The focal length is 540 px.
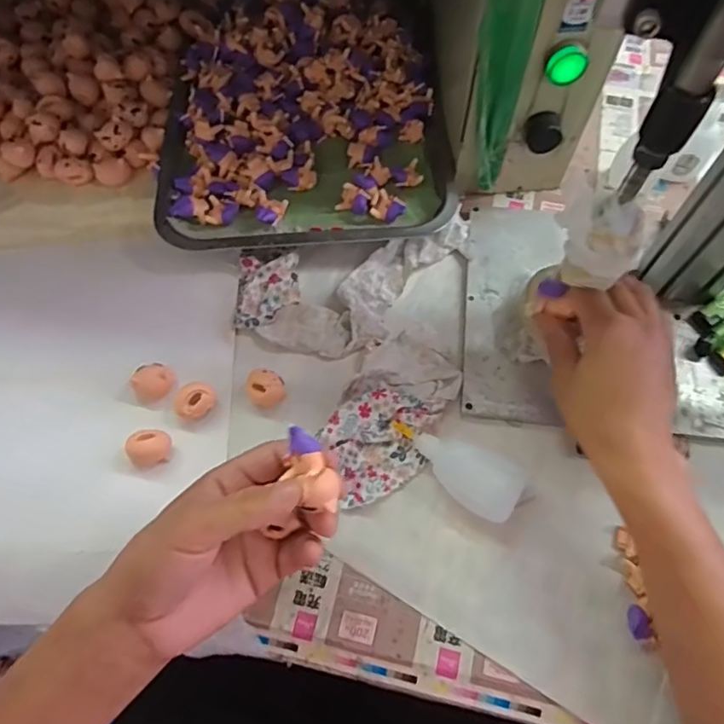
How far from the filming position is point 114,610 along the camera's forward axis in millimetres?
286

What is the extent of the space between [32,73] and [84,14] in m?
0.118

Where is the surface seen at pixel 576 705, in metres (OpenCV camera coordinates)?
(0.133, 0.213, 0.343)

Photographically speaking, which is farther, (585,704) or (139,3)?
(139,3)

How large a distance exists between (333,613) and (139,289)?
0.303 metres

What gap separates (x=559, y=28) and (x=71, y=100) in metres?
0.431

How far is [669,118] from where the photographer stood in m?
0.232

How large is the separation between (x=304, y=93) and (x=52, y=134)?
0.230 m

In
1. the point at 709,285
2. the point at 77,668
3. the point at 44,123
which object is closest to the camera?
the point at 77,668

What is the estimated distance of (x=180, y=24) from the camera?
1.736ft

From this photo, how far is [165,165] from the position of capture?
1.599 ft

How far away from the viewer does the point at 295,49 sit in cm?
51.7

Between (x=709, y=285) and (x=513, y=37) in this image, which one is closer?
(x=513, y=37)

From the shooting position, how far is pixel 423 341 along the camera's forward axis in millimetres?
437

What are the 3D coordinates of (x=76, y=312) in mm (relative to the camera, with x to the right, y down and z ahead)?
(-241, -43, 466)

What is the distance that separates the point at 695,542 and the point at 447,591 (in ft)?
0.524

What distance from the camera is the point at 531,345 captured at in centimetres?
42.2

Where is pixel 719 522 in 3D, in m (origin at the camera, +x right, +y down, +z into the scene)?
(0.255, 0.114, 0.382)

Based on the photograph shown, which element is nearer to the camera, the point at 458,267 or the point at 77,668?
the point at 77,668

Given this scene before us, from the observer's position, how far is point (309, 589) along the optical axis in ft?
1.247

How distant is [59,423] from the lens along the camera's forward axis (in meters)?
0.439

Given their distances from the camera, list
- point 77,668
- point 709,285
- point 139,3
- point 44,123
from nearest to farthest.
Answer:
1. point 77,668
2. point 709,285
3. point 44,123
4. point 139,3

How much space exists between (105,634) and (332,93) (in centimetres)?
47.4
